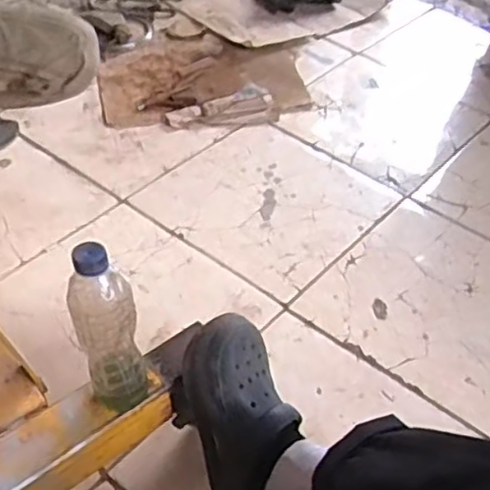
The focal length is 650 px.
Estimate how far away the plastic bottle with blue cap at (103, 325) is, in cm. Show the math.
Opposite edges: (82, 242), (133, 407)
Actual size ≈ 18.4 cm
Apparent size = √((133 − 82)² + (407 − 242)²) = 173 px
Depth = focal length × actual size / apparent size = 650 × 18.4 / 173 = 69.1 cm
